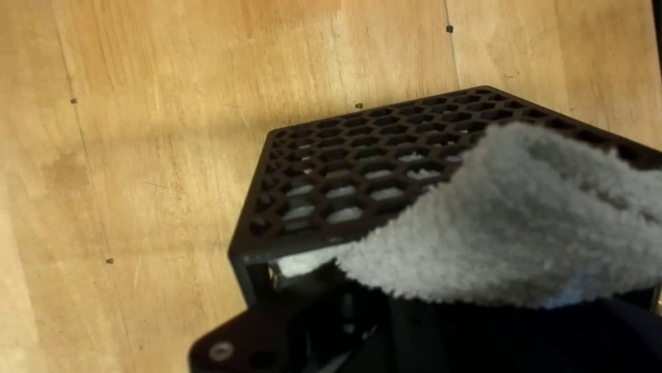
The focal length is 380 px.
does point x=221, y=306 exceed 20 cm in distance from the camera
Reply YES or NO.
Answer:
YES
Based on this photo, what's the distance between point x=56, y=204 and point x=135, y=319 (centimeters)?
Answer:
approximately 11.8 cm
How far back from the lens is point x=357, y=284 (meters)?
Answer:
approximately 0.113 m
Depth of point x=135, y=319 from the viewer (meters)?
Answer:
approximately 0.325 m
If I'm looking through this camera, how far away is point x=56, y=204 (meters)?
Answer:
approximately 0.321 m
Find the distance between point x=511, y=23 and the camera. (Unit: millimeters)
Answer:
approximately 283 mm
